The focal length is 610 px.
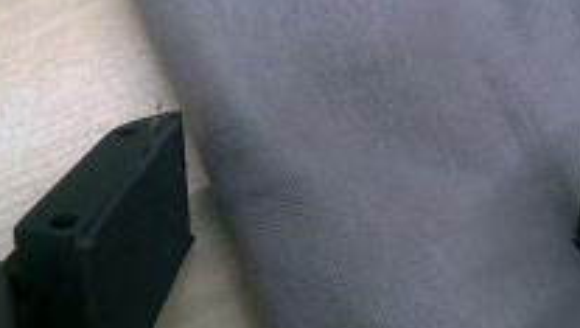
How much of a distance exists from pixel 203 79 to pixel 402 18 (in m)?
0.03

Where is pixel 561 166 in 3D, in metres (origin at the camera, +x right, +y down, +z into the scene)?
(0.045, 0.000, 0.098)

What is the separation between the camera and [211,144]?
0.09 m

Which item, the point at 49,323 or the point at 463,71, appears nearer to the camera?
the point at 49,323

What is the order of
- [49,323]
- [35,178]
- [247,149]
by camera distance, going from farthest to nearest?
[35,178] → [247,149] → [49,323]

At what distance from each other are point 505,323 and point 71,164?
0.08 m

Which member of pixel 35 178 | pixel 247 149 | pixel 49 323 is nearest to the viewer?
pixel 49 323

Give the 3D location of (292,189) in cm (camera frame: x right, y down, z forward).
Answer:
(0.1, 0.4, 8.9)

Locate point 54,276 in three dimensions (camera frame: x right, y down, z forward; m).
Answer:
(-0.024, 0.011, 0.065)

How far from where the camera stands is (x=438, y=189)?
9.6 cm

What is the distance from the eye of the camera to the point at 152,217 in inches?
3.13

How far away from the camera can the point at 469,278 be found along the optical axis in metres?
0.09

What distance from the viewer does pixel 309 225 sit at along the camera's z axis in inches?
3.48

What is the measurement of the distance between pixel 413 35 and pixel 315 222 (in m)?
0.04

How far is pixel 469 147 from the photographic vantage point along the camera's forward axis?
98mm

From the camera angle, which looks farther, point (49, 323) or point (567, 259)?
point (567, 259)

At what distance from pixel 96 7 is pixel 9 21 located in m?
0.02

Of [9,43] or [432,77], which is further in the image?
[9,43]

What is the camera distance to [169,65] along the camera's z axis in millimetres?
97

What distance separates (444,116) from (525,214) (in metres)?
0.02

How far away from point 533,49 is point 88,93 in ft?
0.27

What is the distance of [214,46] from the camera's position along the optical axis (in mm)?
93

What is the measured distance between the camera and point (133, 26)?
12.2cm
